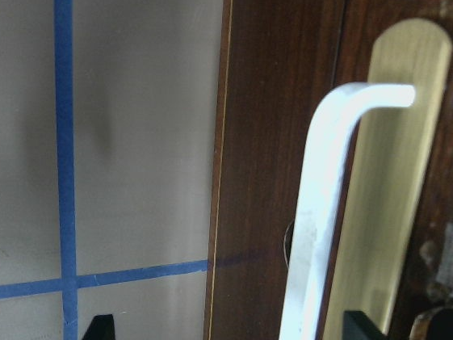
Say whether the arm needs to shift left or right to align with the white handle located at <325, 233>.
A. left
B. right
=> B.
